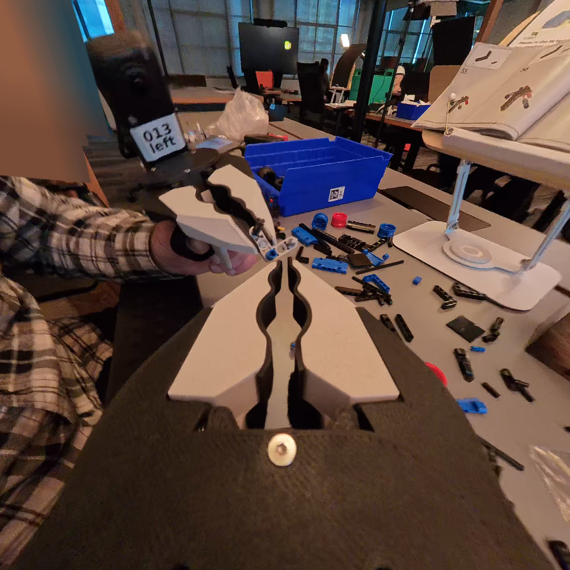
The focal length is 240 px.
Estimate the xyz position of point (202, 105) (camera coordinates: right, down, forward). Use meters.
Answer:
(-0.561, -1.225, 1.630)

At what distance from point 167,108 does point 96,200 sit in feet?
1.555

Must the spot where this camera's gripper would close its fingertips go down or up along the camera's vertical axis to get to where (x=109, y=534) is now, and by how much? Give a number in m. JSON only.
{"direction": "down", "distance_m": 0.055}

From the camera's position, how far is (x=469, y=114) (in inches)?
13.61

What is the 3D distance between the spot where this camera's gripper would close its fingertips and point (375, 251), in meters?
0.325

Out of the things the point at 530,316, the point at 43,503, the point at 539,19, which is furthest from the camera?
the point at 539,19

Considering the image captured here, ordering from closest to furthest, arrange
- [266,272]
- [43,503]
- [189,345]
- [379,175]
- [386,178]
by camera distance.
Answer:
[189,345] < [266,272] < [43,503] < [379,175] < [386,178]

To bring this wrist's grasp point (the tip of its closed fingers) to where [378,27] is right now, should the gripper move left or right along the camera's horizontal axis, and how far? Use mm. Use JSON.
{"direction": "right", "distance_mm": 331}

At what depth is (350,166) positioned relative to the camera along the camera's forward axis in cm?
50.8

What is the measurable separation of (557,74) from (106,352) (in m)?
0.671

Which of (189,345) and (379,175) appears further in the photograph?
(379,175)

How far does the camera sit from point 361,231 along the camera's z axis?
48.5 centimetres

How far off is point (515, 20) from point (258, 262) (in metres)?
8.590

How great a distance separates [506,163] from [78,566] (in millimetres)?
460

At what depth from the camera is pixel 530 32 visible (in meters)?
0.343

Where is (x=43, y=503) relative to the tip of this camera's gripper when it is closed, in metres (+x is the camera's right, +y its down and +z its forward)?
(-0.198, 0.194, 0.044)

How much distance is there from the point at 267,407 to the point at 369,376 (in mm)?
189

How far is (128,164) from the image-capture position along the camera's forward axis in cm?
311.1

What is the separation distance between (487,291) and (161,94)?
454 mm

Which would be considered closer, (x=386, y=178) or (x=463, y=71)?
(x=463, y=71)

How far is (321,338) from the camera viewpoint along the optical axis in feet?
0.265

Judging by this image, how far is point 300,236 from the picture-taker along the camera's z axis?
45.0 cm

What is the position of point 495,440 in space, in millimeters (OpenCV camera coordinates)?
(185, 136, 210)

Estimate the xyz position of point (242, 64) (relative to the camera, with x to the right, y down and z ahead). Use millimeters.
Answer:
(-843, -4388, 4767)

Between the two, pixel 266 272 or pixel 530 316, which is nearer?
pixel 266 272

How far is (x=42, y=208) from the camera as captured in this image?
276mm

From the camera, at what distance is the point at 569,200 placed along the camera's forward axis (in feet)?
0.908
